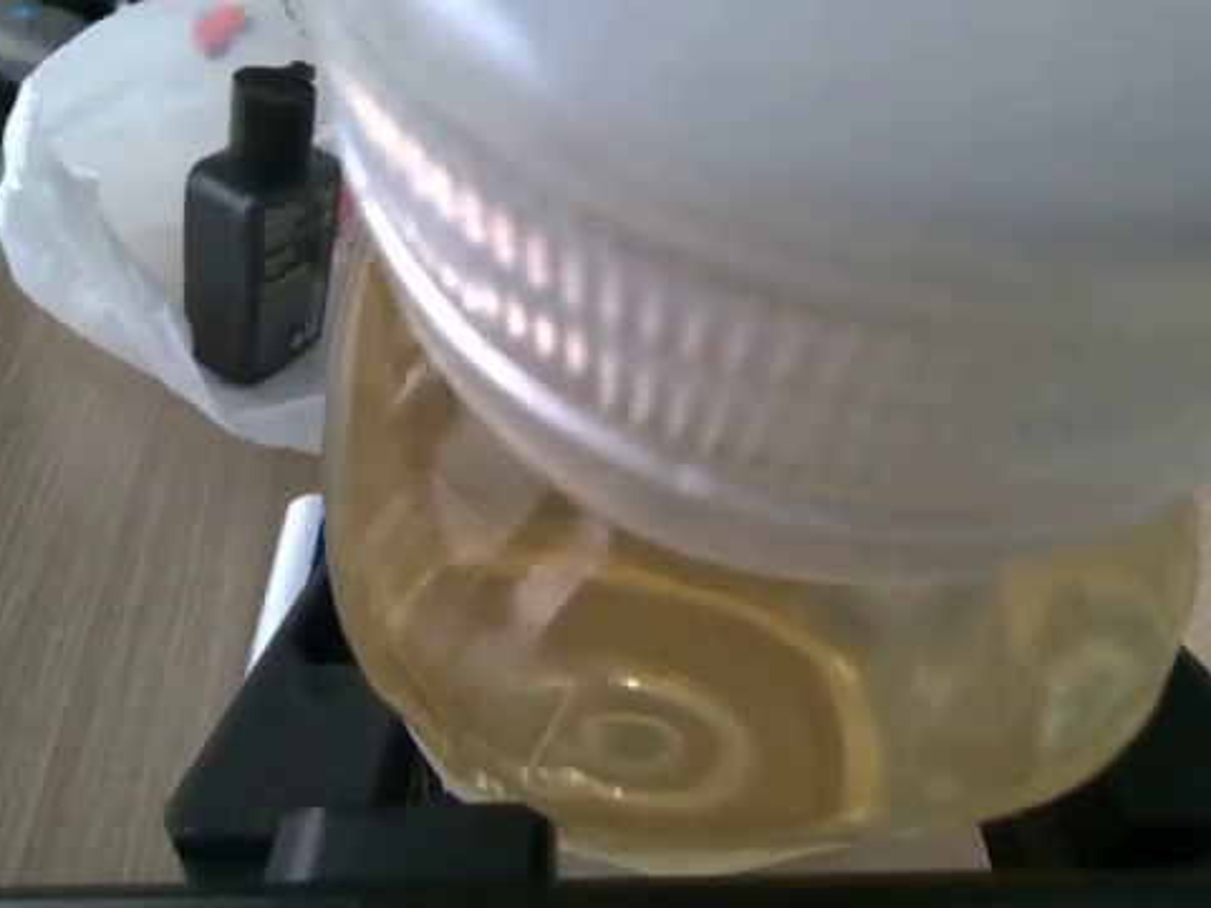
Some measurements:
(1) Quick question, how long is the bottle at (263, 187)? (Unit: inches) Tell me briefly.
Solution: Probably 5.2 inches.
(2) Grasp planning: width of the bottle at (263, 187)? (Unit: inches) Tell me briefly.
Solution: That'd be about 2.4 inches.
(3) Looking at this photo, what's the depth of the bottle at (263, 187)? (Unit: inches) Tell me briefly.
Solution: Maybe 13.1 inches.
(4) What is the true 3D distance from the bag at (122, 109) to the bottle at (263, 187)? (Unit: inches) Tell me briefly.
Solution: It comes to 4.0 inches.
